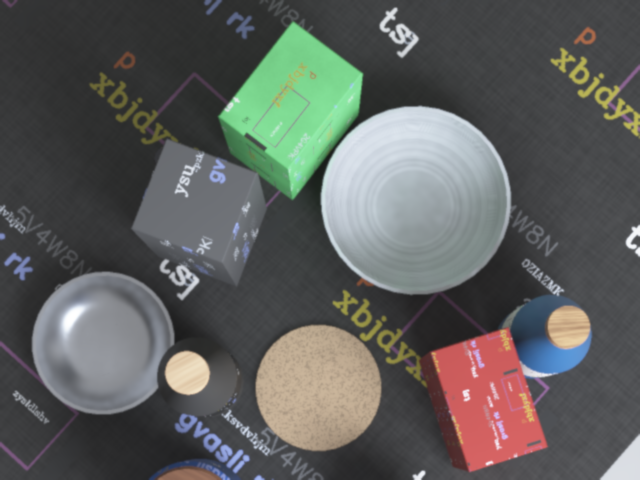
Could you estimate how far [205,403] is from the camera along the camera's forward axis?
1.319 meters

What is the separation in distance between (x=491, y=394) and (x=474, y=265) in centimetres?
17.0

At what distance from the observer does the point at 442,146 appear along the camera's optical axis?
4.874 feet

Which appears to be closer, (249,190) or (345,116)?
(249,190)

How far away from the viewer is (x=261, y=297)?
1.487 m

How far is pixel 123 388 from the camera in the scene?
1470 mm

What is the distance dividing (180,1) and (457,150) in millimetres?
271

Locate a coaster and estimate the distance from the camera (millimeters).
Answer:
(318, 387), 1475 millimeters

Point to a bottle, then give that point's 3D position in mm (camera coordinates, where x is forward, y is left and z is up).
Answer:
(549, 335), at (1254, -163, -68)

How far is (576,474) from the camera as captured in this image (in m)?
1.470

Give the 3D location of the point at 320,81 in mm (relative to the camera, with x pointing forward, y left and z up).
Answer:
(1325, 0, 119)

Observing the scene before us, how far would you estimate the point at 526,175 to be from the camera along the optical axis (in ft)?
4.913

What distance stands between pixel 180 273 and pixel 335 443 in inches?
7.63

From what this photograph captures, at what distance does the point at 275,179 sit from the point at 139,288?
0.146 metres

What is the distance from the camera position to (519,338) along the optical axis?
1335 mm

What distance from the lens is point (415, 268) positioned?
58.14 inches

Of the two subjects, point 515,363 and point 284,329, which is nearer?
point 515,363

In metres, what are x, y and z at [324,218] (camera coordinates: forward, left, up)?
(1.444, -0.004, 0.018)
